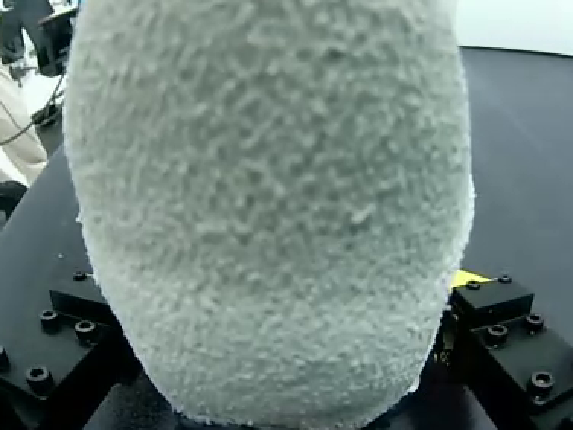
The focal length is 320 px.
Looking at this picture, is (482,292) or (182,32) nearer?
(182,32)

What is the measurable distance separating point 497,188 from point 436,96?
0.502 feet

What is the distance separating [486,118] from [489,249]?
0.132 metres

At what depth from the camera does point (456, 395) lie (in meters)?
0.092

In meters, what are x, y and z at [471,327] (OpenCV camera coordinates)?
(0.044, 0.030, 0.067)

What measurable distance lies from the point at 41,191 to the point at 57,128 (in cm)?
162.6

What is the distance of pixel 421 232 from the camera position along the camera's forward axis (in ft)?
0.165

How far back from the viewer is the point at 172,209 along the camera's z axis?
0.150 feet

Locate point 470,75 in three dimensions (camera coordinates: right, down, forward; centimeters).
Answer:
(18.6, -13.1, 26.3)

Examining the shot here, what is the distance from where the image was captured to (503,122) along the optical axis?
0.663 feet

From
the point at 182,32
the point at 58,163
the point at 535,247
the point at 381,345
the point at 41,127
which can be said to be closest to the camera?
the point at 182,32

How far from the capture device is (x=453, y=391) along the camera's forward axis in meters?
0.094

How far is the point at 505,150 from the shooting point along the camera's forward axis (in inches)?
7.11

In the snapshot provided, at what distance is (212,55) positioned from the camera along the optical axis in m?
0.037

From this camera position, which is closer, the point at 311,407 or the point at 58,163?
the point at 311,407

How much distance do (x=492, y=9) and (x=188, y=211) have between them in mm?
435

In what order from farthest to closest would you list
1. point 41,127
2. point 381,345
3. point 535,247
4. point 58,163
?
point 41,127, point 58,163, point 535,247, point 381,345

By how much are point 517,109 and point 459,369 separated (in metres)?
0.246

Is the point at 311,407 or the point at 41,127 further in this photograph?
the point at 41,127

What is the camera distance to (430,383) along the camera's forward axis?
98mm

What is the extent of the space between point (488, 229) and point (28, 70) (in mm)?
3392

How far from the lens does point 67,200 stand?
176mm

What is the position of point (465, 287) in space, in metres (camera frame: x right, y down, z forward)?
(0.048, 0.022, 0.077)
